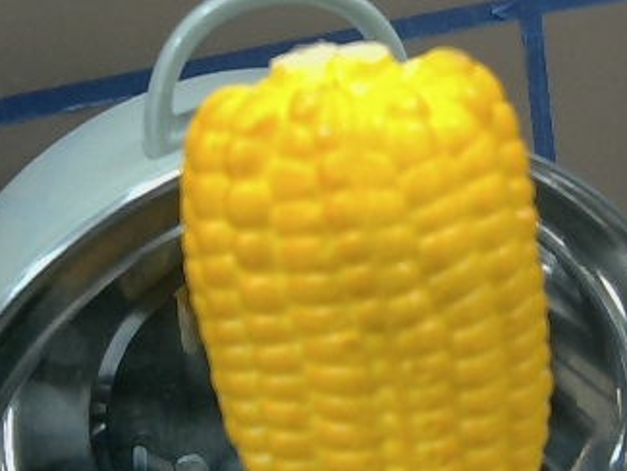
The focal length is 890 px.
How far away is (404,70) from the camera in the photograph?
119 millimetres

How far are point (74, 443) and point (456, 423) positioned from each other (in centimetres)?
22.9

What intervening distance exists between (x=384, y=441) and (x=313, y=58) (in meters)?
0.051

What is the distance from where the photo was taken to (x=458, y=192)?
0.112m

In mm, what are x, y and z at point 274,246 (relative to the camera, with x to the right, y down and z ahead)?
(-5, 1, 111)

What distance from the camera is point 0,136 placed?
327 mm

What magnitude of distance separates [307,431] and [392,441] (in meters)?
0.011

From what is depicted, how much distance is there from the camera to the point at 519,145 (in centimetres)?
12.1

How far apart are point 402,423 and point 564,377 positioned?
0.194 m

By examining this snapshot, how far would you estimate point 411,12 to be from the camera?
1.180 ft

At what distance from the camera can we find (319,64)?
0.118 meters

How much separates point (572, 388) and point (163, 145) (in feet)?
0.525

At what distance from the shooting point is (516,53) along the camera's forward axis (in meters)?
0.377

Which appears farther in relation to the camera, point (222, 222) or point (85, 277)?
point (85, 277)

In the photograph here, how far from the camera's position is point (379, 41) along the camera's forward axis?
0.862ft

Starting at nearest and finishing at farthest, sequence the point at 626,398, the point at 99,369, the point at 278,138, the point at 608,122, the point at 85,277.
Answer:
the point at 278,138 < the point at 85,277 < the point at 626,398 < the point at 99,369 < the point at 608,122

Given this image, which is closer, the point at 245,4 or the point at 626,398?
the point at 245,4

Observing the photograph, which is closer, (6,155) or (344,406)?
(344,406)

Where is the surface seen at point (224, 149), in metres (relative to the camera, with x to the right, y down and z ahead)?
(-0.011, -0.011, 0.113)

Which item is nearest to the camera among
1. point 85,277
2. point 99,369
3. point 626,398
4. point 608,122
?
point 85,277

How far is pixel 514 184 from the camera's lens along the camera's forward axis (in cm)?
11.9

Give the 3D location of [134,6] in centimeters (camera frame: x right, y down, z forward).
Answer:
(-6.7, -8.5, 32.9)

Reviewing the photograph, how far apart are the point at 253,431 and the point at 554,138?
0.990 ft
